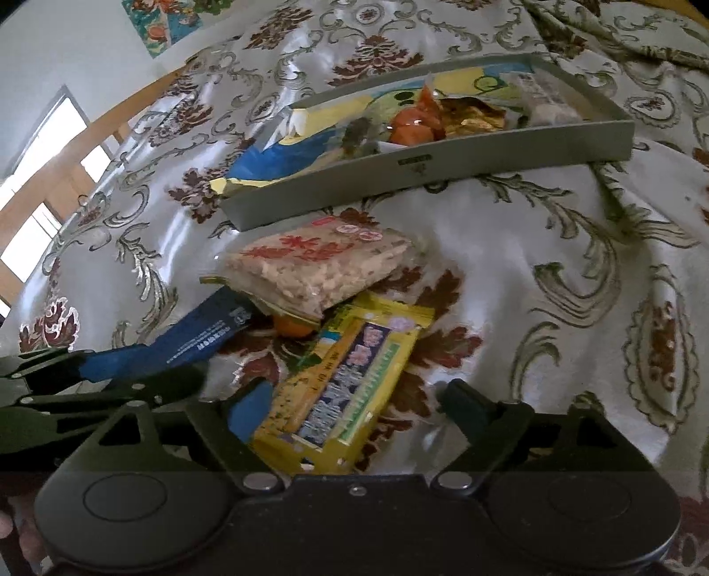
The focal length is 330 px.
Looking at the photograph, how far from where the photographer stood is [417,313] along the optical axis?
178 millimetres

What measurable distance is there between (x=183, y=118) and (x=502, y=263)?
62.2 centimetres

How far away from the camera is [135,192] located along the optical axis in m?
0.328

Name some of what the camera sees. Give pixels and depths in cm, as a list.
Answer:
- rice cracker pack (324, 266): 16.2 cm
- yellow snack bar (350, 381): 15.5 cm

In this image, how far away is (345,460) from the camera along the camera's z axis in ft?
0.431

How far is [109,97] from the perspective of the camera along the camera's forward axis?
89.2 cm

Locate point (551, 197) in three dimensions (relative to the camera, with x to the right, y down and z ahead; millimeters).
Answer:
(136, -76, 197)

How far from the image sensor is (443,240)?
210 millimetres

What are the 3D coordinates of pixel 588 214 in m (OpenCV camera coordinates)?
(0.156, -0.062, 0.179)

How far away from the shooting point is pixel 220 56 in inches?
27.97

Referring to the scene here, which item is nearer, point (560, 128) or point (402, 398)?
point (402, 398)

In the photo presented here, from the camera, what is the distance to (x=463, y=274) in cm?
18.9

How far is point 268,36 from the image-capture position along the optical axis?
1.678 feet

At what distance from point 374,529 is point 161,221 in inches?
13.67

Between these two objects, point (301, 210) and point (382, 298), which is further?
point (301, 210)

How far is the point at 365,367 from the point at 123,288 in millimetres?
243

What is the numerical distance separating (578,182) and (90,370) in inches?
14.18
